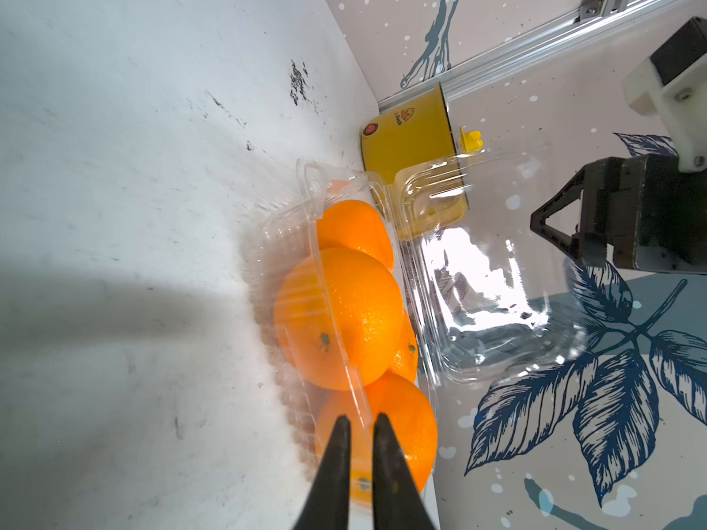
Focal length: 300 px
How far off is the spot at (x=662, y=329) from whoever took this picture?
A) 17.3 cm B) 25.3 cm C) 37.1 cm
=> C
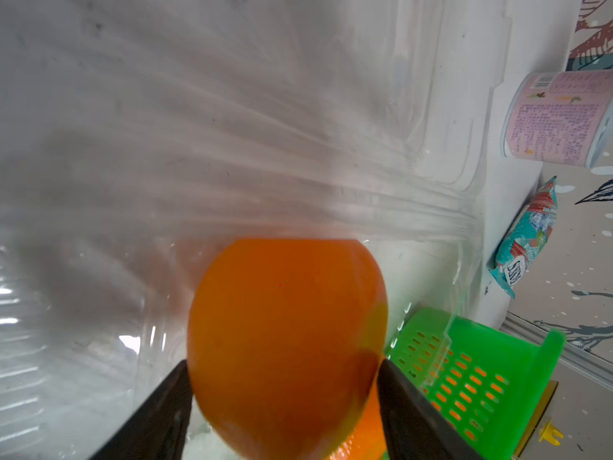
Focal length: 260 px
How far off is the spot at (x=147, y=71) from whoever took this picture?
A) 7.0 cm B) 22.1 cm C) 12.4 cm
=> A
